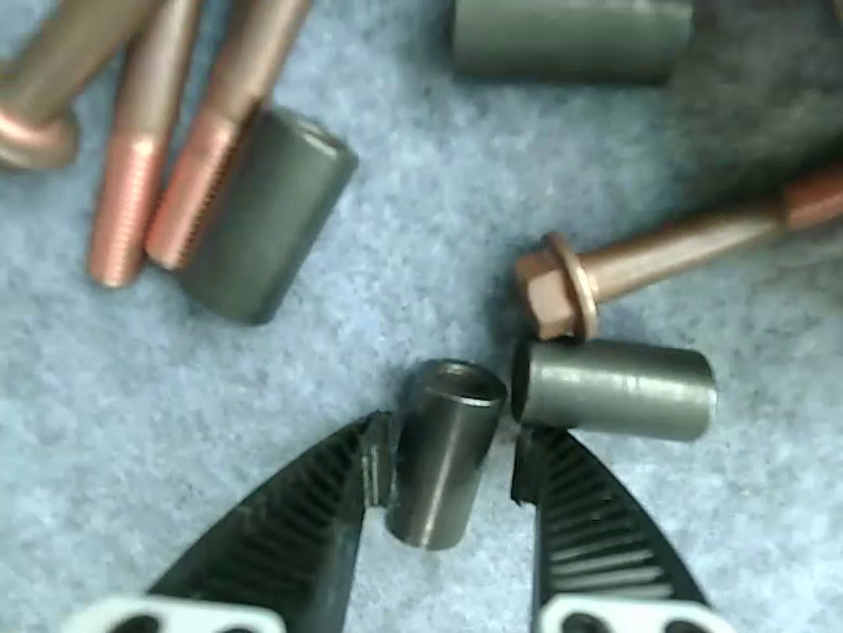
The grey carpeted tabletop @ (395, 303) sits twelve centimetres from the camera.
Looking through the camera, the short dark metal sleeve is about eleven centimetres away.
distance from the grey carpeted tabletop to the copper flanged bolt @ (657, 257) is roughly five centimetres
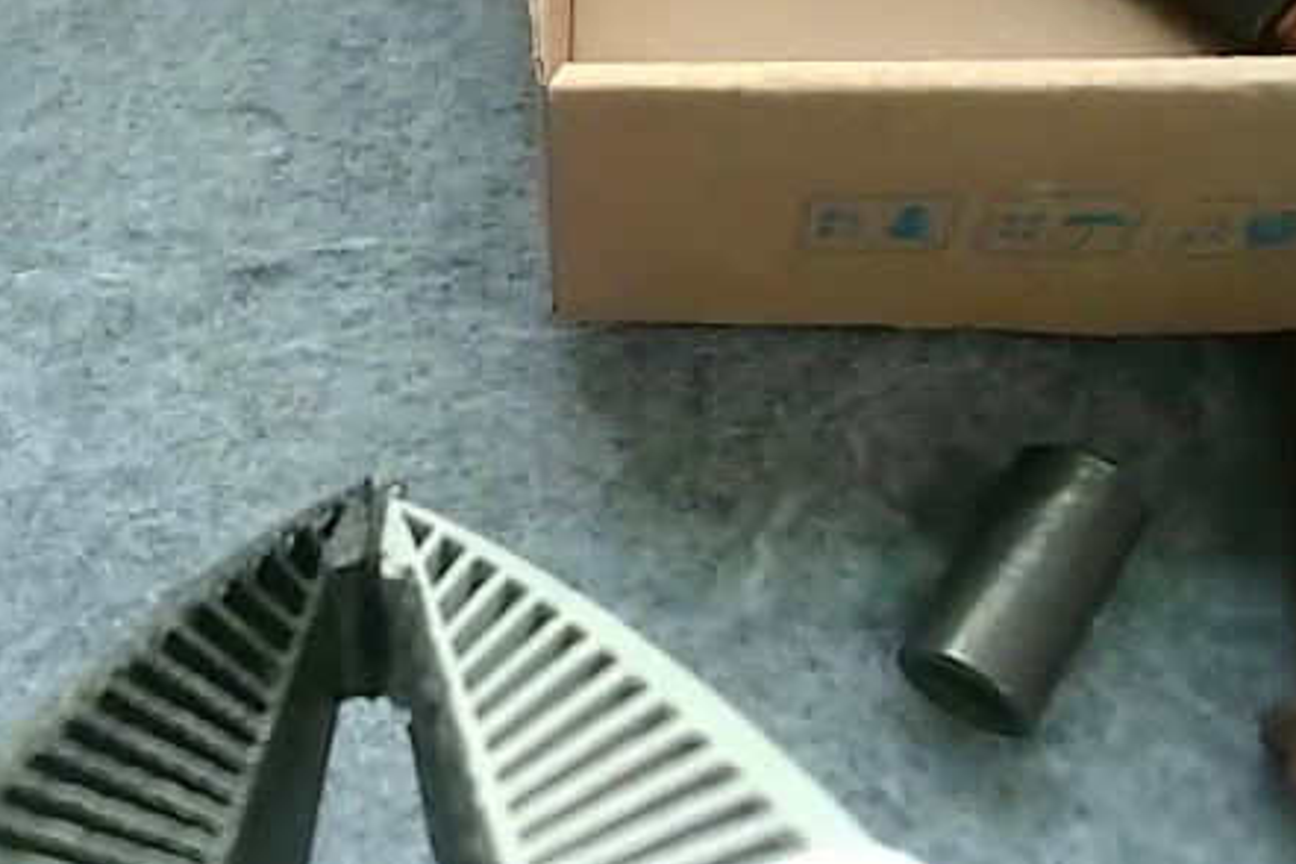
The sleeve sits sixteen centimetres from the camera.
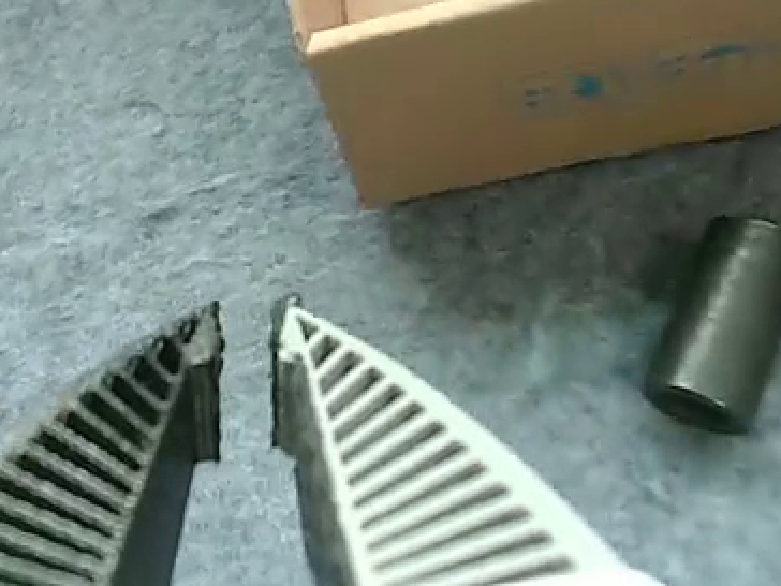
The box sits seventeen centimetres from the camera.
